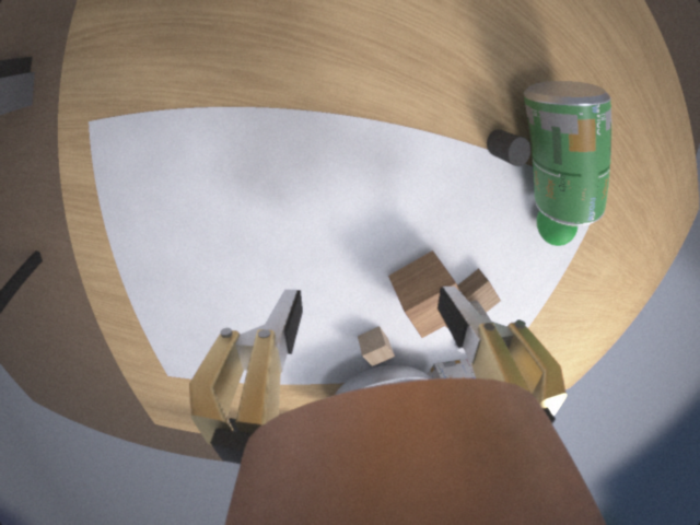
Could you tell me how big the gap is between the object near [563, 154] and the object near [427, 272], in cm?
11
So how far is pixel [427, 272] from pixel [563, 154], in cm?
15
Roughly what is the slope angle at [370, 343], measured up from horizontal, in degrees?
89
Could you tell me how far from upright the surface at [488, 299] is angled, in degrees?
90
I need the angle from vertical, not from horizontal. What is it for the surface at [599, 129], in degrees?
80
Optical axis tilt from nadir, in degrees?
37
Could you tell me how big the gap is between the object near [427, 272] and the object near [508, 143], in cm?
10
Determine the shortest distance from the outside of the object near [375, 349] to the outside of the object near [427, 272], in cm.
4
